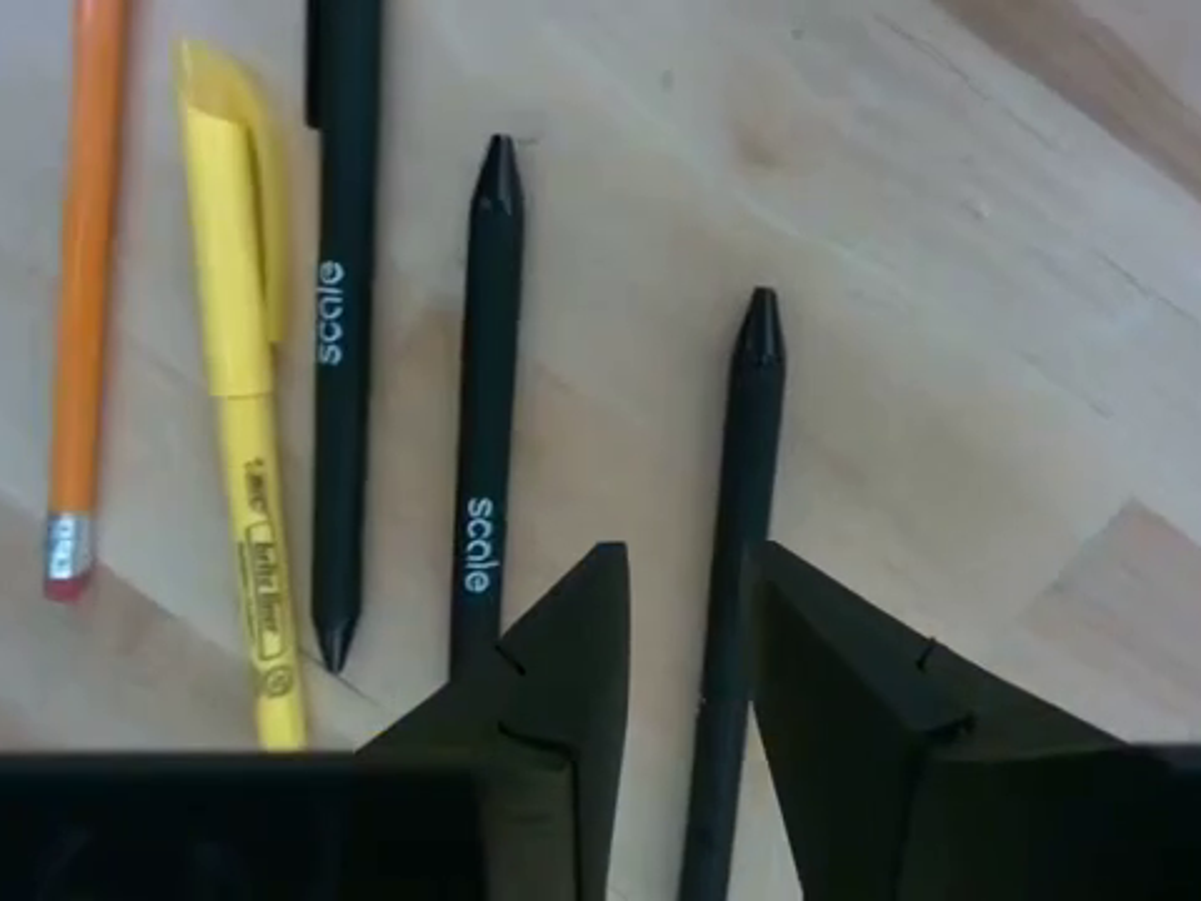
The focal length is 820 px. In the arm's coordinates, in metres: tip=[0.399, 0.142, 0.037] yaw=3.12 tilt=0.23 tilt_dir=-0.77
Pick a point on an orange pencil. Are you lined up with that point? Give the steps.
Orange pencil: pixel (83, 276)
Spot straight below the gripper: (716, 507)
Error right in the picture ≈ -0.121 m
Error up in the picture ≈ 0.041 m
Picture right, in the arm's axes = (cos(yaw), sin(yaw)) = (cos(3.12), sin(3.12)) = (-1.000, 0.022)
Picture up, in the arm's axes = (-sin(yaw), cos(yaw)) = (-0.022, -1.000)
Move = error right × picture right + error up × picture up = -0.121 × (-1.000, 0.022) + 0.041 × (-0.022, -1.000) = (0.120, -0.044) m
Goal = tip + move = (0.399, 0.142) + (0.120, -0.044) = (0.519, 0.098) m
Distance to move = √(0.120² + (-0.044)²) = 0.128 m
Lined up (within 0.02 m)? 0.128 ≥ 0.02, so no
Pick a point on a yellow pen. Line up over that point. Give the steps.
Yellow pen: pixel (243, 551)
Spot straight below the gripper: (716, 507)
Error right in the picture ≈ -0.090 m
Error up in the picture ≈ -0.011 m
Picture right, in the arm's axes = (cos(yaw), sin(yaw)) = (cos(3.12), sin(3.12)) = (-1.000, 0.022)
Picture up, in the arm's axes = (-sin(yaw), cos(yaw)) = (-0.022, -1.000)
Move = error right × picture right + error up × picture up = -0.090 × (-1.000, 0.022) + (-0.011) × (-0.022, -1.000) = (0.090, 0.009) m
Goal = tip + move = (0.399, 0.142) + (0.090, 0.009) = (0.489, 0.151) m
Distance to move = √(0.090² + 0.009²) = 0.090 m
Lined up before moving (within 0.02 m)? 0.090 ≥ 0.02, so no
